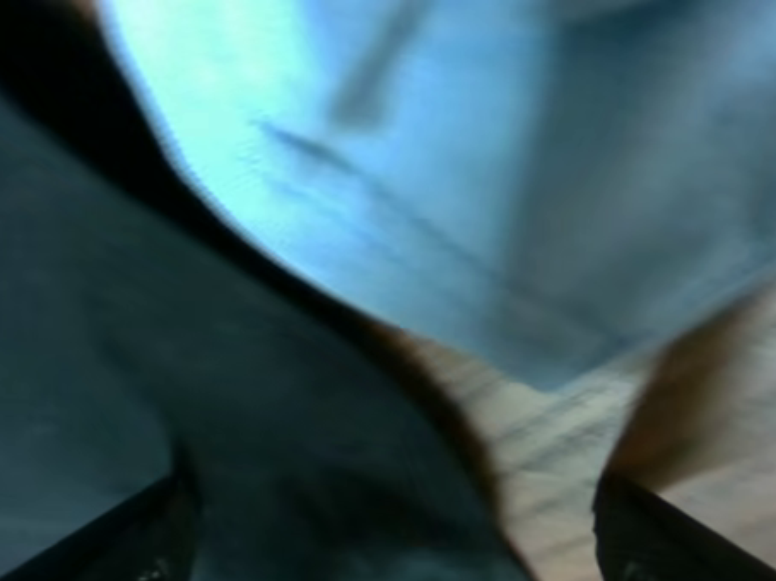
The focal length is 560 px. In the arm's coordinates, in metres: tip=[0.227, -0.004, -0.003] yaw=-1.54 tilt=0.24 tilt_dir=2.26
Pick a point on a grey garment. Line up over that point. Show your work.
Grey garment: pixel (539, 170)
Where the gripper would land: (403, 468)
Gap right in the image ~ 0.017 m
Gap up in the image ~ 0.060 m
Image right, in the arm's axes = (cos(yaw), sin(yaw)) = (cos(-1.54), sin(-1.54)) = (0.031, -1.000)
Image up, in the arm's axes = (-sin(yaw), cos(yaw)) = (1.000, 0.031)
Move = gap right * image right + gap up * image up = 0.017 * (0.031, -1.000) + 0.060 * (1.000, 0.031) = (0.061, -0.015) m
Target = tip + move = (0.227, -0.004) + (0.061, -0.015) = (0.288, -0.019) m
Length of the move = sqrt(0.061**2 + (-0.015)**2) = 0.063 m
Lined up before moving (within 0.02 m)? 0.063 >= 0.02, so no
